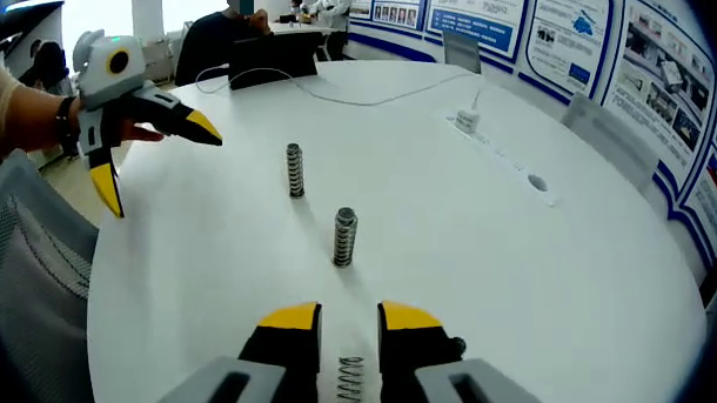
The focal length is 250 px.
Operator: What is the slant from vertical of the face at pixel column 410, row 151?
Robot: approximately 90 degrees
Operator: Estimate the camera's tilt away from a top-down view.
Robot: approximately 46 degrees
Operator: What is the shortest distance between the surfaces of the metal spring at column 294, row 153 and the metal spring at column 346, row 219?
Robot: approximately 8.1 centimetres
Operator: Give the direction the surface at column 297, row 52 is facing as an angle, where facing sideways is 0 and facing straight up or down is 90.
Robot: approximately 21 degrees
